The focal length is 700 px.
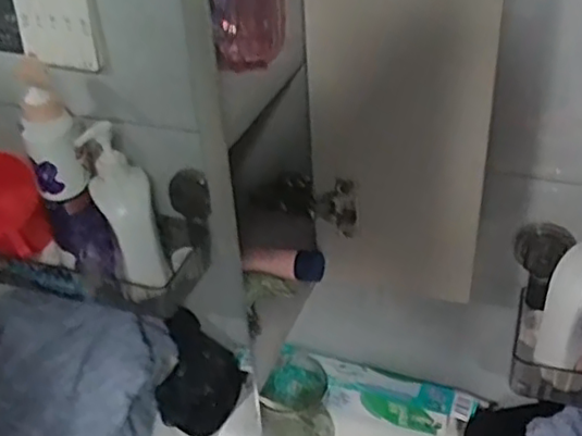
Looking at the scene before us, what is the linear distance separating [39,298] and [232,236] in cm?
26.9

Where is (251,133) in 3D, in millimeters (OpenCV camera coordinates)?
(-34, -75, 621)

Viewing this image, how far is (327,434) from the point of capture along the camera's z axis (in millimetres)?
738

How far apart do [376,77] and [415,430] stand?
42.8cm

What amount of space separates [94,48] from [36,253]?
23.7cm

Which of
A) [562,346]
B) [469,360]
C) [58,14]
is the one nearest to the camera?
[562,346]

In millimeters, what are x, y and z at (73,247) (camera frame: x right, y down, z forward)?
(-230, 31, 758)

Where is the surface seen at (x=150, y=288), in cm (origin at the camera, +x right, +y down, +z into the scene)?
(-14.6, 7.4, 74.1)

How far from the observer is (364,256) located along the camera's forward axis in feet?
2.13

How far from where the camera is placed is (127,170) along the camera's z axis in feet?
2.36

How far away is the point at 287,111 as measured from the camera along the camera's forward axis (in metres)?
0.60

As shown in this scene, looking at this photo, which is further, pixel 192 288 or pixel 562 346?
pixel 192 288

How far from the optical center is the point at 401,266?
0.64 meters

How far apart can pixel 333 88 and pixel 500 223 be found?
0.833 feet

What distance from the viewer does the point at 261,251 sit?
2.179 ft

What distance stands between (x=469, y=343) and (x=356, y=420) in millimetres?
158

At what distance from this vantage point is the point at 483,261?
0.75 m

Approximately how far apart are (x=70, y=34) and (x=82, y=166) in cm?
13.6

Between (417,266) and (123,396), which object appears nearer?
(417,266)

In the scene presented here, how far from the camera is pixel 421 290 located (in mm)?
657

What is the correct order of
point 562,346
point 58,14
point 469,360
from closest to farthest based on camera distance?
point 562,346 → point 58,14 → point 469,360

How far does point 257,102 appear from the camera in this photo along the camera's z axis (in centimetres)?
60.1

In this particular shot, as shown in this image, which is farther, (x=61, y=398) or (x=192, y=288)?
(x=192, y=288)
